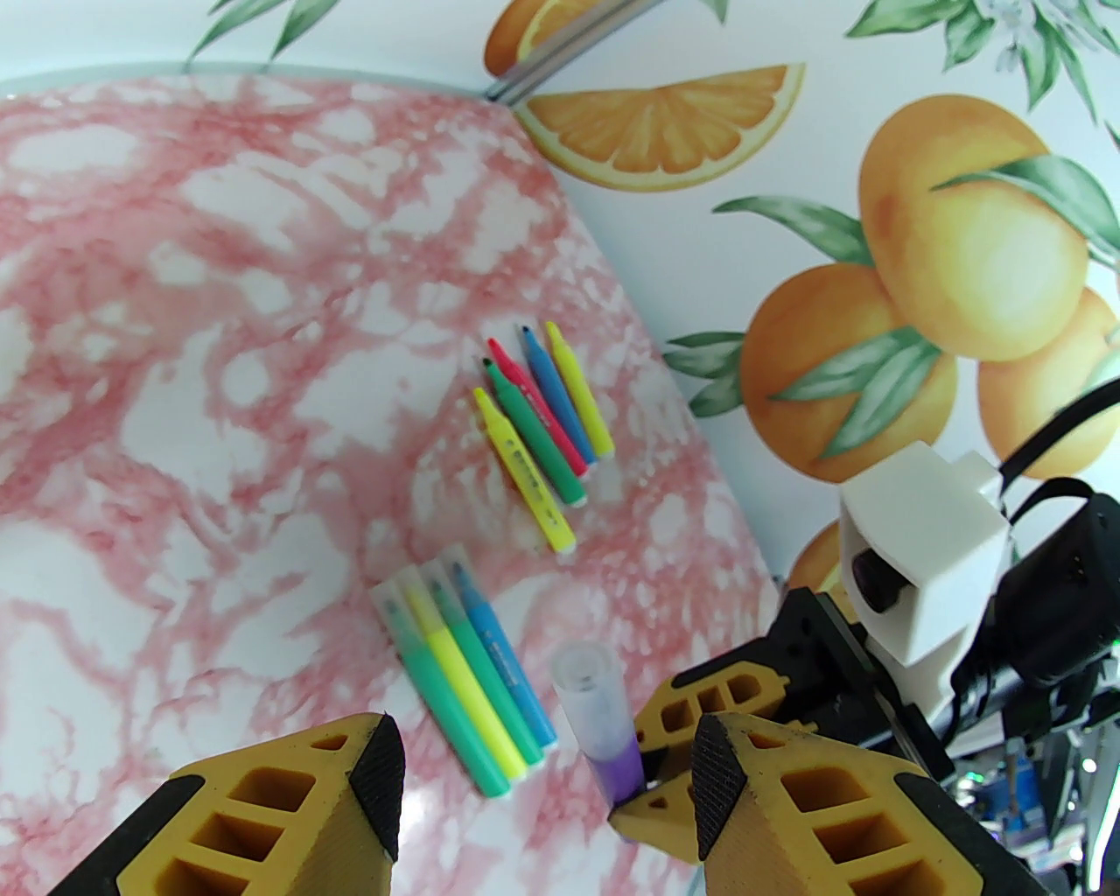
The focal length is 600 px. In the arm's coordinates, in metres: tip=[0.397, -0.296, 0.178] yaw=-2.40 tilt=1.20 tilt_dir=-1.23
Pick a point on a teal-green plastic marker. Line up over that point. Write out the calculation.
Teal-green plastic marker: pixel (422, 667)
Where the gripper would land: (214, 727)
Gap right in the picture ≈ 0.098 m
Gap up in the picture ≈ 0.047 m
Picture right, in the arm's axes = (cos(yaw), sin(yaw)) = (cos(-2.40), sin(-2.40)) = (-0.737, -0.675)
Picture up, in the arm's axes = (-sin(yaw), cos(yaw)) = (0.675, -0.737)
Move = gap right * picture right + gap up * picture up = 0.098 * (-0.737, -0.675) + 0.047 * (0.675, -0.737) = (-0.041, -0.101) m
Target = tip + move = (0.397, -0.296) + (-0.041, -0.101) = (0.356, -0.397) m
Distance to move = sqrt((-0.041)^2 + (-0.101)^2) = 0.109 m
Lined up before moving (within 0.02 m)? 0.109 >= 0.02, so no
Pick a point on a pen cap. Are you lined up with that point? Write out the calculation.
Pen cap: pixel (589, 686)
Where the gripper would land: (214, 727)
Gap right in the picture ≈ 0.027 m
Gap up in the picture ≈ 0.010 m
Picture right, in the arm's axes = (cos(yaw), sin(yaw)) = (cos(-2.40), sin(-2.40)) = (-0.737, -0.675)
Picture up, in the arm's axes = (-sin(yaw), cos(yaw)) = (0.675, -0.737)
Move = gap right * picture right + gap up * picture up = 0.027 * (-0.737, -0.675) + 0.010 * (0.675, -0.737) = (-0.013, -0.026) m
Target = tip + move = (0.397, -0.296) + (-0.013, -0.026) = (0.384, -0.322) m
Distance to move = sqrt((-0.013)^2 + (-0.026)^2) = 0.029 m
Lined up (within 0.02 m)? 0.029 >= 0.02, so no
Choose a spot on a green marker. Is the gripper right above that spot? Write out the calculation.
Green marker: pixel (519, 412)
Where the gripper would land: (214, 727)
Gap right in the picture ≈ 0.160 m
Gap up in the picture ≈ 0.225 m
Picture right, in the arm's axes = (cos(yaw), sin(yaw)) = (cos(-2.40), sin(-2.40)) = (-0.737, -0.675)
Picture up, in the arm's axes = (-sin(yaw), cos(yaw)) = (0.675, -0.737)
Move = gap right * picture right + gap up * picture up = 0.160 * (-0.737, -0.675) + 0.225 * (0.675, -0.737) = (0.034, -0.274) m
Target = tip + move = (0.397, -0.296) + (0.034, -0.274) = (0.431, -0.570) m
Distance to move = sqrt(0.034^2 + (-0.274)^2) = 0.276 m
Lined up (within 0.02 m)? 0.276 >= 0.02, so no
